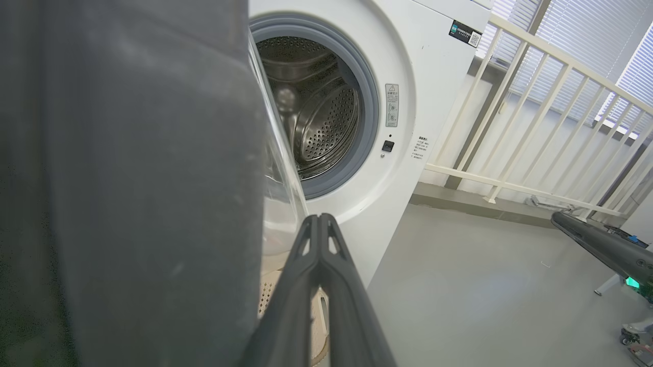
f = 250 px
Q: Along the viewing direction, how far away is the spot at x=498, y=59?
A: It's about 120.5 cm away.
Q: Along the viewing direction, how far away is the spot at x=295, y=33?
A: It's about 39.0 cm away.
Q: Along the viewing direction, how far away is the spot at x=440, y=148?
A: It's about 143.2 cm away.
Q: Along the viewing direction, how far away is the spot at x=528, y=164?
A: It's about 155.6 cm away.
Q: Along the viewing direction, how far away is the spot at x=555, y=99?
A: It's about 135.0 cm away.
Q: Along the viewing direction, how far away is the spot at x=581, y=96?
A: It's about 136.0 cm away.
